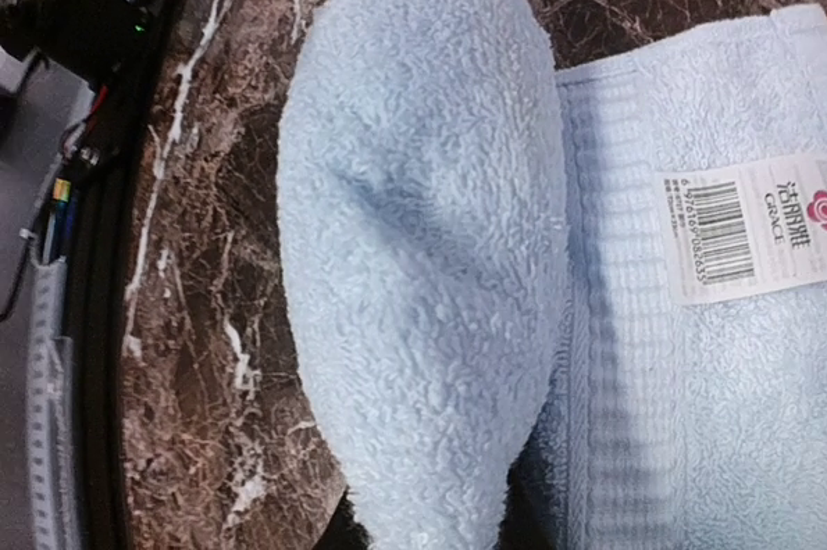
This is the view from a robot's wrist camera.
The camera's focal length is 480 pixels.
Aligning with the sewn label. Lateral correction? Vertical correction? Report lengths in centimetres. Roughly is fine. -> 7cm to the right; 5cm up
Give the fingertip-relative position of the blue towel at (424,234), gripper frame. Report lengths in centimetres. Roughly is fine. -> 0cm to the left; 5cm up; 0cm forward
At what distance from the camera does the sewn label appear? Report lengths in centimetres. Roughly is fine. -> About 9cm
